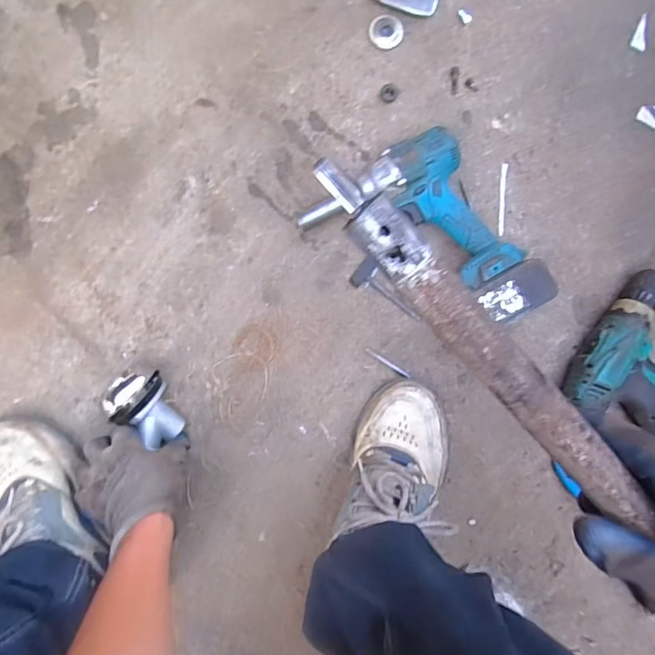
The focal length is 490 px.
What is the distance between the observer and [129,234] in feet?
1.953

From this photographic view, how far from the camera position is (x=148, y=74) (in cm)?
59.2

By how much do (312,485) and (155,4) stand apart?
60.9 cm

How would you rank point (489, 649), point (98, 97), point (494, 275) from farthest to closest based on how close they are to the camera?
point (98, 97)
point (494, 275)
point (489, 649)

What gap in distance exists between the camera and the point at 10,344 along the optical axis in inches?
22.99

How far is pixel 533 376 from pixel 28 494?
512 mm

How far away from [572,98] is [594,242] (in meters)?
0.191

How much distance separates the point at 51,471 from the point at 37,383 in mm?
116

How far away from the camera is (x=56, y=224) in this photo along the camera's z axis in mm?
588

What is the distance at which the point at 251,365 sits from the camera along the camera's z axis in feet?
1.948

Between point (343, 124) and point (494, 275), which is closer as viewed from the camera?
point (494, 275)

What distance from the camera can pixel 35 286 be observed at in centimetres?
58.7

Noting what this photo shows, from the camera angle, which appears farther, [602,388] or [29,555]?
[602,388]

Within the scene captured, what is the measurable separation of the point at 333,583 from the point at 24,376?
0.452m

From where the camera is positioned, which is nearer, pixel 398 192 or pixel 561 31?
pixel 398 192

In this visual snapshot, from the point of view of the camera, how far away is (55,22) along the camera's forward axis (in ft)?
1.906

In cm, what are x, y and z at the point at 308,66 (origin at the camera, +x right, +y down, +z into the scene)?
(-2.4, -32.8, 61.1)

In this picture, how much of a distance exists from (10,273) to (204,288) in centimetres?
22.9

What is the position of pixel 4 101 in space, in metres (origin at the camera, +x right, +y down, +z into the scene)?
(-0.379, -0.265, 0.573)

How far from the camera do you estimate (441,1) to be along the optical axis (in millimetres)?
616

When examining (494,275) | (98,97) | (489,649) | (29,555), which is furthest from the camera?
(98,97)

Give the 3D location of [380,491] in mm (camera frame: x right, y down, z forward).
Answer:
(51, 157, 468)

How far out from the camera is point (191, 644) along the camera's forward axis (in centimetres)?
57.9
